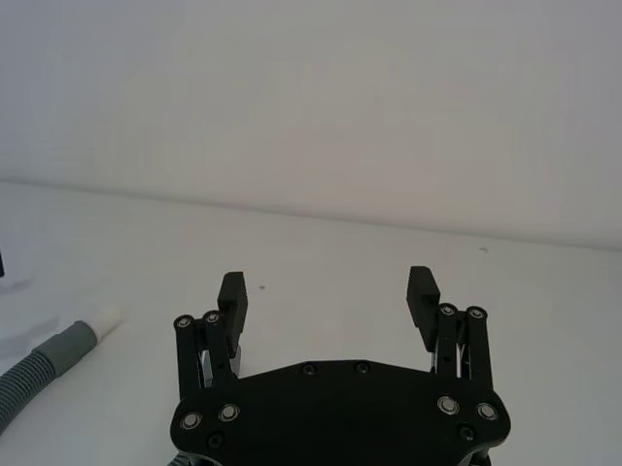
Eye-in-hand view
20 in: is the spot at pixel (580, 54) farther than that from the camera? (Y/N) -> N
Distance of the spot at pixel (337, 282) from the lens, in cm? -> 37.0 cm
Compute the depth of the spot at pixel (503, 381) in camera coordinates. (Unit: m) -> 0.284 m
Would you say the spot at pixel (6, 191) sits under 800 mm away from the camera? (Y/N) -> Y
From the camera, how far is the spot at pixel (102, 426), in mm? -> 244 mm
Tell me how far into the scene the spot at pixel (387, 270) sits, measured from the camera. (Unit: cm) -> 38.9 cm
